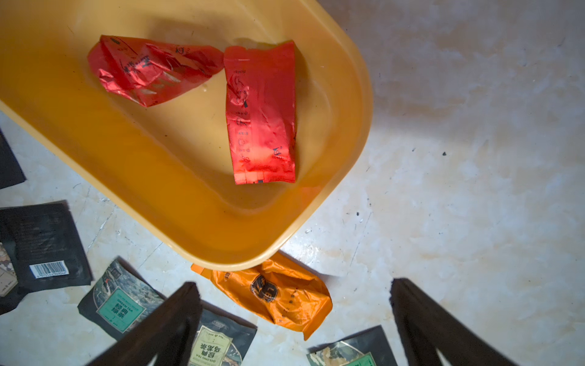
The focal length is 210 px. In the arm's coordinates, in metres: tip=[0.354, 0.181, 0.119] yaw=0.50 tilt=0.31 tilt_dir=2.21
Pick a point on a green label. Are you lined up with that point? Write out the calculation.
Green label: pixel (120, 310)
Spot straight below the gripper: (298, 217)
Error right in the image ≈ -0.201 m
Error up in the image ≈ -0.108 m
Image right, in the arm's axes = (cos(yaw), sin(yaw)) = (cos(0.50), sin(0.50)) = (0.878, 0.479)
Image up, in the arm's axes = (-sin(yaw), cos(yaw)) = (-0.479, 0.878)
Move = error right · image right + error up · image up = -0.201 · (0.878, 0.479) + (-0.108) · (-0.479, 0.878) = (-0.125, -0.191) m
Goal = tip + move = (0.354, 0.181) + (-0.125, -0.191) = (0.229, -0.010) m
Distance to move = √((-0.125)² + (-0.191)²) = 0.228 m
Lined up (within 0.02 m)? 0.228 ≥ 0.02, so no
